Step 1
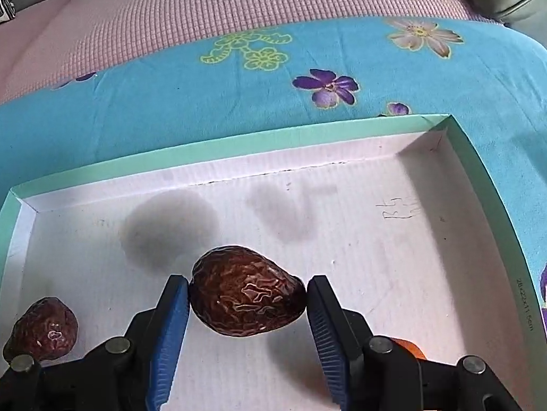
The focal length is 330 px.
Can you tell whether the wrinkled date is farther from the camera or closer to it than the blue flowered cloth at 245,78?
closer
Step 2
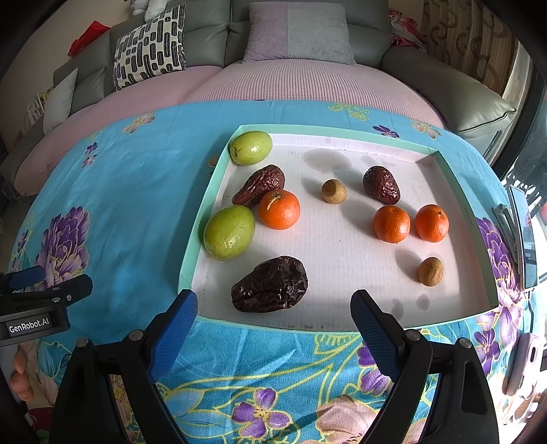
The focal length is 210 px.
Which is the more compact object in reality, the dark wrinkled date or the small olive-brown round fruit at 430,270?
small olive-brown round fruit
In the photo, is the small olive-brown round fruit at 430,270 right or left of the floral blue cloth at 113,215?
right
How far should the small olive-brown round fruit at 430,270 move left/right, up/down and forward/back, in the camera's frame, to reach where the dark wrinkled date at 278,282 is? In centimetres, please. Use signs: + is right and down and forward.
[-13.2, +0.1, -0.7]
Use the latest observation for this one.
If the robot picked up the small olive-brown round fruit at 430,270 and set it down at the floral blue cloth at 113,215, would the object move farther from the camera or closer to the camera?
farther
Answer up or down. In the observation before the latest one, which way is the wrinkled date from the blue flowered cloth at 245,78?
down
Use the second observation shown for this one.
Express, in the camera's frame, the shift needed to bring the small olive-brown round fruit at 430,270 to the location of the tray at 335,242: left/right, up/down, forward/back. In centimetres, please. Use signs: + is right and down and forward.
[-8.0, -2.4, +4.0]
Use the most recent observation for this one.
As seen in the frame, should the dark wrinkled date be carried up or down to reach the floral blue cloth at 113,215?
up
